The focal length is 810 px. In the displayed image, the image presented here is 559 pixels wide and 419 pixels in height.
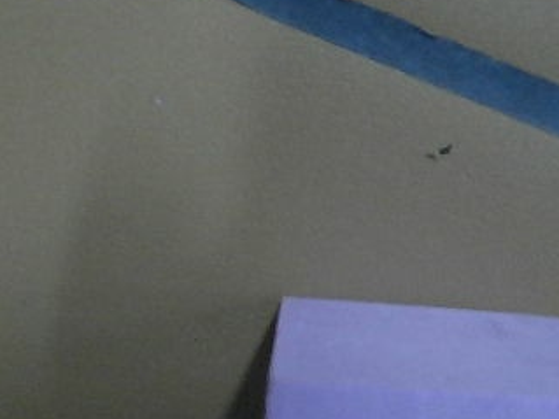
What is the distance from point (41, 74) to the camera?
0.168m

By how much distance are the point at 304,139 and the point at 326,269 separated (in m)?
0.027

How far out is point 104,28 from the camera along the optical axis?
167mm

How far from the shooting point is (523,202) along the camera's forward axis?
0.545 feet

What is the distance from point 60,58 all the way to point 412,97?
7.1cm

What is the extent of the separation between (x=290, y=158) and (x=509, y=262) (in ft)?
0.167

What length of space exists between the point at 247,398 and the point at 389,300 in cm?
3.6

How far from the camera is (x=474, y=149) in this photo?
0.543 feet

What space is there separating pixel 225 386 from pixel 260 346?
0.037 feet

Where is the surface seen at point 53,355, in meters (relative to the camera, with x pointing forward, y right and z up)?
(0.173, -0.046, -0.030)

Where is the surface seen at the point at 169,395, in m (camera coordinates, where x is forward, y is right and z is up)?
(0.173, -0.023, -0.039)

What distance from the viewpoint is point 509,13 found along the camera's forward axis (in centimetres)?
16.3

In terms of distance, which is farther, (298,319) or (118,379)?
(118,379)

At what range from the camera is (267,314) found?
171 mm

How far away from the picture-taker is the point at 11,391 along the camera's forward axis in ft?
0.572

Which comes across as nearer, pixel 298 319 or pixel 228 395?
pixel 298 319

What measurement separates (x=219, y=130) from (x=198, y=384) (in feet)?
0.174

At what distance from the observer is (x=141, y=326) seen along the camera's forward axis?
172mm

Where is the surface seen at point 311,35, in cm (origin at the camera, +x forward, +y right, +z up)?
(16.5, 0.6, 3.5)

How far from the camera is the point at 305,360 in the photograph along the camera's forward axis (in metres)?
0.123
